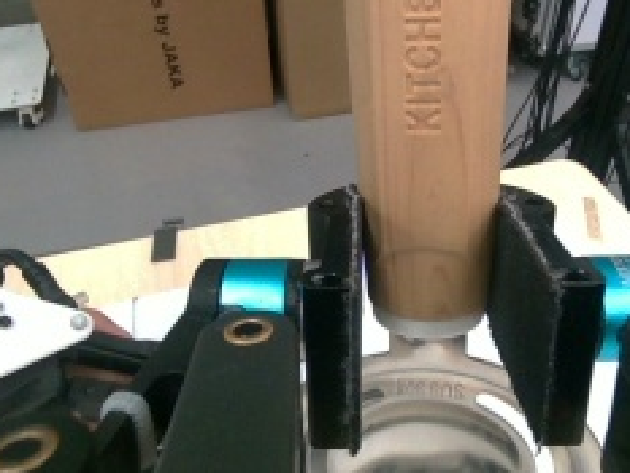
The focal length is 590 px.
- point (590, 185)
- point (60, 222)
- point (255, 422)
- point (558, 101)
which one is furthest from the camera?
point (558, 101)

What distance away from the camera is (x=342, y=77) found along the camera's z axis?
1.835 meters

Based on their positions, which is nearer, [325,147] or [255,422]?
[255,422]

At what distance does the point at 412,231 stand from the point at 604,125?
1.374m

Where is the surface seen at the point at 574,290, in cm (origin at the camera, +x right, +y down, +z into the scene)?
(3.3, 0.7, 7.1)

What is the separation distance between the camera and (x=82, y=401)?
0.271 m

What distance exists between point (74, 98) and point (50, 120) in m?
0.217

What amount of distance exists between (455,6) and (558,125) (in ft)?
4.736

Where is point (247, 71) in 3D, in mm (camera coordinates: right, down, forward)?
(-210, -523, 1868)

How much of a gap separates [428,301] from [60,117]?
2091mm

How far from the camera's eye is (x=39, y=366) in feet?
0.802

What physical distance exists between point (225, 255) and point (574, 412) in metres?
0.477

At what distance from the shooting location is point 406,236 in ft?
0.327

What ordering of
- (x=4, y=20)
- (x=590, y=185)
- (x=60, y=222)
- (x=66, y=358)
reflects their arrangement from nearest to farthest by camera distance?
(x=66, y=358) → (x=590, y=185) → (x=60, y=222) → (x=4, y=20)

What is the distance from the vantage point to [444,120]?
91 mm

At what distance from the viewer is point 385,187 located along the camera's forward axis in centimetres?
9.6

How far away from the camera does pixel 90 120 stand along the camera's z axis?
6.125ft

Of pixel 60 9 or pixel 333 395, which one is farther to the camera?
pixel 60 9

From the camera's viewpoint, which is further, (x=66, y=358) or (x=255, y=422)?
(x=66, y=358)

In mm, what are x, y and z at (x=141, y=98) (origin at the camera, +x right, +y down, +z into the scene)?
(-530, -428, 1851)

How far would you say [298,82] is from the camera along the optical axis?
1.820m

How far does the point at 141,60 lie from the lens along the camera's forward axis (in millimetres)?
1772

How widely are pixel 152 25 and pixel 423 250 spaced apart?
1.785 metres
